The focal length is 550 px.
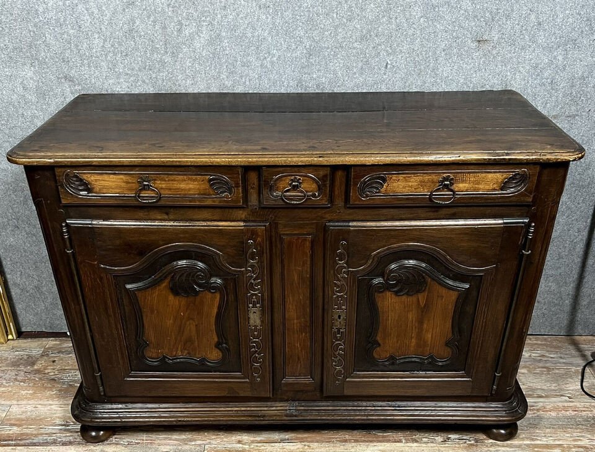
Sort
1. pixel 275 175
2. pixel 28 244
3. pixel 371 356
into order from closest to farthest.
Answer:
1. pixel 275 175
2. pixel 371 356
3. pixel 28 244

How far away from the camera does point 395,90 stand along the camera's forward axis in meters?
1.42

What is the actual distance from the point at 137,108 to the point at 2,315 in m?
0.86

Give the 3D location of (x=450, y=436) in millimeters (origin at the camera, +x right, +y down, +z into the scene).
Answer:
(390, 534, 1401)

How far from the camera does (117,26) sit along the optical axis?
53.2 inches

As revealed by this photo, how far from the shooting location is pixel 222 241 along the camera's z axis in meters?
1.13

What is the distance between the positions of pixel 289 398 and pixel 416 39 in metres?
0.93

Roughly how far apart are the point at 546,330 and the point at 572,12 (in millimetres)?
945

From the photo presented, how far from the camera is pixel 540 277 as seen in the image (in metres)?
1.18

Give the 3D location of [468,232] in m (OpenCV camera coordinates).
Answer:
(0.35, 0.01, 1.11)

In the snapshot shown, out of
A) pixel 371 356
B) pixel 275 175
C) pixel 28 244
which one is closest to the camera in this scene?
pixel 275 175

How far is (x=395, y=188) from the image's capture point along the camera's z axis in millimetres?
1066

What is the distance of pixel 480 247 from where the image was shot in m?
1.13

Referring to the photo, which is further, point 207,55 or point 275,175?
point 207,55

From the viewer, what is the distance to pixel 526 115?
3.94 ft

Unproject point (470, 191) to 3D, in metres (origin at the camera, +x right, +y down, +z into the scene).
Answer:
(0.33, -0.07, 1.07)

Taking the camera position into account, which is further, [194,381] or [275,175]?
[194,381]

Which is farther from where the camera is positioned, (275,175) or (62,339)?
(62,339)

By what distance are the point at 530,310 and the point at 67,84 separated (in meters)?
1.25

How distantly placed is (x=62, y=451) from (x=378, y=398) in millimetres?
789

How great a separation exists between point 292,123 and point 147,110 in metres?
0.35

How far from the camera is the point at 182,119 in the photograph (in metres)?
1.19

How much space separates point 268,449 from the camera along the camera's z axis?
137cm
